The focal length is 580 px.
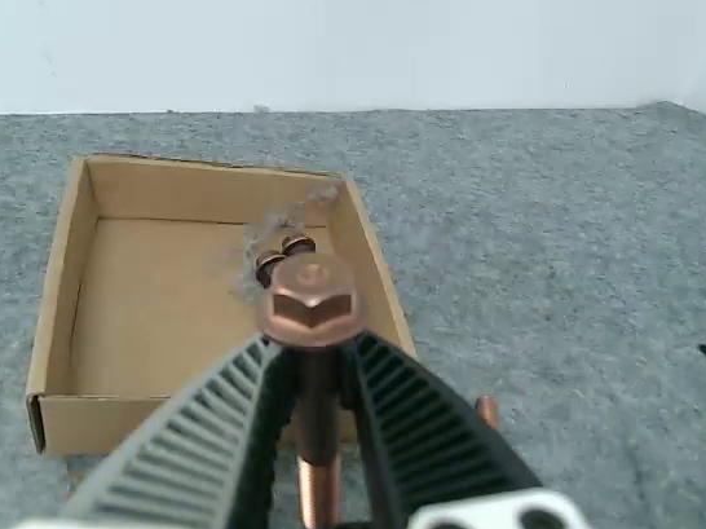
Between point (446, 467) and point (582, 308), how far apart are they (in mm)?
375

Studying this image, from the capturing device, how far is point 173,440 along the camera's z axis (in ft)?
0.30

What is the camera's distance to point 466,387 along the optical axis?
359 mm

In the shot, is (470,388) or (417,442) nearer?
(417,442)

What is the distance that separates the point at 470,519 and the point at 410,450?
0.065 feet

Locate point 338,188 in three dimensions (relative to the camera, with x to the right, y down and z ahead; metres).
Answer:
(-0.011, -0.057, 0.436)

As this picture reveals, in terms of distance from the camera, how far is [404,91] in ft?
1.99

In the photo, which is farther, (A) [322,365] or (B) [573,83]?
(B) [573,83]

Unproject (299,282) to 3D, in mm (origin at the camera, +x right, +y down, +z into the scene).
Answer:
(-11, 4, 119)

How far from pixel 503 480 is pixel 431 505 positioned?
0.037 ft

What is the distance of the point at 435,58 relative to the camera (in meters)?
0.59

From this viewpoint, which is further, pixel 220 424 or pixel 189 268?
pixel 189 268

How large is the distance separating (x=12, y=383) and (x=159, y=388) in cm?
7.5

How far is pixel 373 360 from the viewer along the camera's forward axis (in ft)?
0.38

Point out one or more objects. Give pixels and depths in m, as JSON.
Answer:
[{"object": "copper bolt", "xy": [305, 309], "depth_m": 0.116}]

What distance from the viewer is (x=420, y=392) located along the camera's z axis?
0.341ft

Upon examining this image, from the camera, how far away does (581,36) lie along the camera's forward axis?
63.6 cm

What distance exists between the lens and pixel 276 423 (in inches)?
4.23
